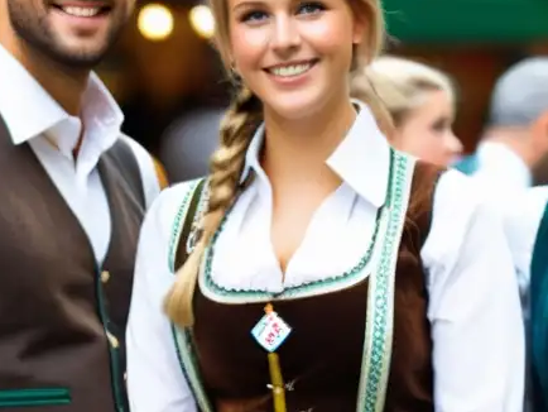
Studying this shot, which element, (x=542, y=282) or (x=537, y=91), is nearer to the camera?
(x=542, y=282)

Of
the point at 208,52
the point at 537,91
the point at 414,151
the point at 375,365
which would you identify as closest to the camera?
the point at 375,365

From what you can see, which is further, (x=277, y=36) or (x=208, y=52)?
(x=208, y=52)

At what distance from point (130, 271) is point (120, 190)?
0.50 feet

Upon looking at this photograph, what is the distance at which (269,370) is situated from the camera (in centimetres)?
225

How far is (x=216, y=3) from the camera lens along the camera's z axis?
7.80ft

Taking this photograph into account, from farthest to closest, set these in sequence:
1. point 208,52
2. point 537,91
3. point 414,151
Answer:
point 208,52 → point 537,91 → point 414,151

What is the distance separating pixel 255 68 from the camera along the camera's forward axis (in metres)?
2.29

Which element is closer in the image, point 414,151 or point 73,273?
point 73,273

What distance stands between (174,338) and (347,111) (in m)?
0.40

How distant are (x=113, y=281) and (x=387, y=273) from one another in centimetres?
57

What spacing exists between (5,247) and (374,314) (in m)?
0.61

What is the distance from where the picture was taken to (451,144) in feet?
13.5

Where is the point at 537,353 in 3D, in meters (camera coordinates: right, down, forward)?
(0.39, 0.22, 2.44)

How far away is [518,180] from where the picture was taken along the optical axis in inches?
192

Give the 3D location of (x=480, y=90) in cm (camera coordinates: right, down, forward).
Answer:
(149, -84, 1188)

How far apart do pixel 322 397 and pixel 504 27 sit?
7832mm

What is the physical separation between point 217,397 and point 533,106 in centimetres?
332

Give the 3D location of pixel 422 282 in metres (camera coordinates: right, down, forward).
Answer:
(0.20, 0.10, 2.25)

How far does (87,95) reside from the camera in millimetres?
2757

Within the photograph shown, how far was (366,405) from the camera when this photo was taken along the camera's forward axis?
2231 mm

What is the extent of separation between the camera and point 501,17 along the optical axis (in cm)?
956

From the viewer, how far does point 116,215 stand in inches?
106
